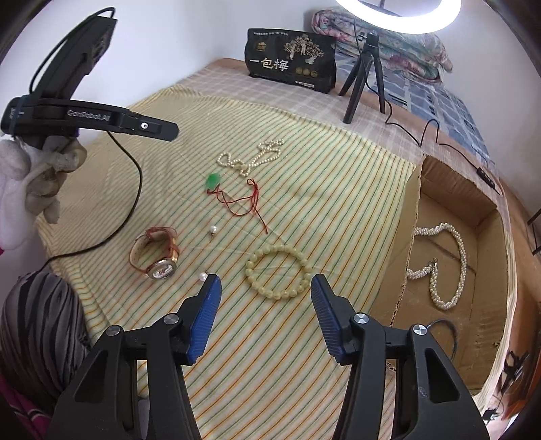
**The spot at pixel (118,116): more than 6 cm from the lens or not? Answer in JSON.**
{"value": true}

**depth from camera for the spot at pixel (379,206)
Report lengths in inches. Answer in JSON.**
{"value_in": 9.2}

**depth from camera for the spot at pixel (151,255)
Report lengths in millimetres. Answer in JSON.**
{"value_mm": 210}

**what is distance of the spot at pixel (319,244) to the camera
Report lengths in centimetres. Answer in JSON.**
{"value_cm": 21.0}

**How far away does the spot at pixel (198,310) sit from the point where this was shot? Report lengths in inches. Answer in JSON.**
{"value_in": 3.1}

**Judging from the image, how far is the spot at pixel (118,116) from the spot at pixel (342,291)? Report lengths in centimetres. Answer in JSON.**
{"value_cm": 24.0}

